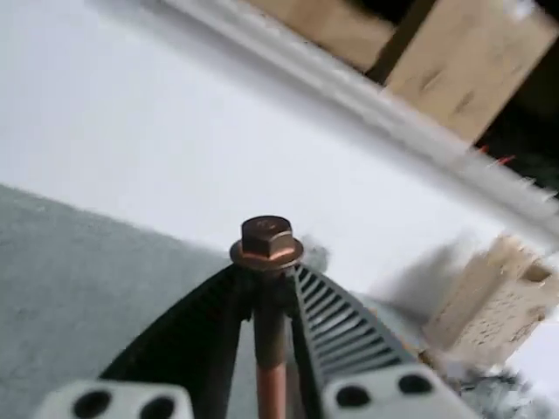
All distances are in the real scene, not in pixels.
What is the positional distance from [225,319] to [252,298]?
1.8 centimetres

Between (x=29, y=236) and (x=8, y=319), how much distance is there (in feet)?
0.403

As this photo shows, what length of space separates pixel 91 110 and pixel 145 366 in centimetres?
38.5

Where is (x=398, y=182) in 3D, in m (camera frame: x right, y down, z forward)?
(0.166, -0.038, 0.546)

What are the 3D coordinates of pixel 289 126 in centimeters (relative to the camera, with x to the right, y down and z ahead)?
(1.3, -9.9, 46.8)

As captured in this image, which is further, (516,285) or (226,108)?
(516,285)

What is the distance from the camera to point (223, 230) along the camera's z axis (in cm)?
50.2

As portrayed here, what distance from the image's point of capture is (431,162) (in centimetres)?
54.6

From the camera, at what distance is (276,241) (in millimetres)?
113

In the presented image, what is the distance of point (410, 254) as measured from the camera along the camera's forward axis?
607 millimetres

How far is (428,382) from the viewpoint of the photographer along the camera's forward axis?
75mm

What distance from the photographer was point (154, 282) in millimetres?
440

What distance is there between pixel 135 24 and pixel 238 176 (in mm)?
191

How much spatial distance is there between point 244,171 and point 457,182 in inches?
12.21

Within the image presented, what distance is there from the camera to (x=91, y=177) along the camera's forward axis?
0.434 metres

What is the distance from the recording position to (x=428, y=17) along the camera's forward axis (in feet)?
1.542

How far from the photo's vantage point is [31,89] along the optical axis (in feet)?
1.269

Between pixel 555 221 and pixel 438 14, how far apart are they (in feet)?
1.301

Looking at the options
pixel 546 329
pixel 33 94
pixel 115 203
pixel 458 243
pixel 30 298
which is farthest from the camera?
pixel 546 329

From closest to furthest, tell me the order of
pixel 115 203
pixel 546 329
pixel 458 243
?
pixel 115 203 → pixel 458 243 → pixel 546 329

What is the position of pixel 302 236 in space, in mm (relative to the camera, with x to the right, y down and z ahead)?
(33, 38, 542)

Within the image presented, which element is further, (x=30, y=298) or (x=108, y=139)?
(x=108, y=139)

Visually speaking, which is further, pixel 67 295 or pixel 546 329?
pixel 546 329
